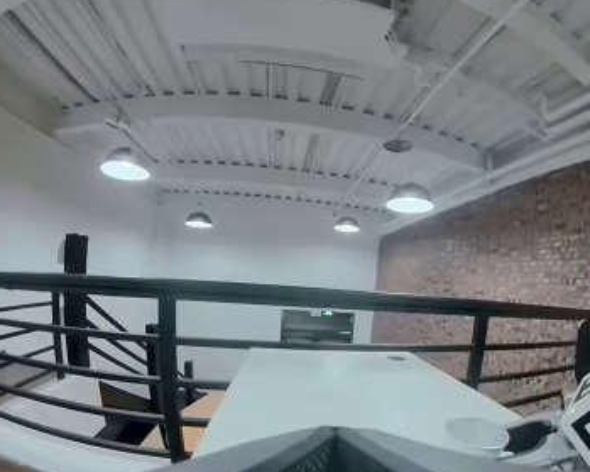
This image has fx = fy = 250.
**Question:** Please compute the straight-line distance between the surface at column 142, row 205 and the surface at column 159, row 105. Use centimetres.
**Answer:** ~305 cm

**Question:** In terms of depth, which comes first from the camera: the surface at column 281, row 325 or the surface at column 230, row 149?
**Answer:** The surface at column 230, row 149

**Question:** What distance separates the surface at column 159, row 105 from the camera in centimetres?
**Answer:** ~282 cm

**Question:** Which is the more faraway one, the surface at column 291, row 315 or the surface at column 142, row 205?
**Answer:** The surface at column 291, row 315

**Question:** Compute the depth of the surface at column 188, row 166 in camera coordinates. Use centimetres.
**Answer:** ~472 cm

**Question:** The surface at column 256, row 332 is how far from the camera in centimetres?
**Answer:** ~542 cm

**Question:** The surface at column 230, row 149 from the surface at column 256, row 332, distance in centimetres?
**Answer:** ~372 cm

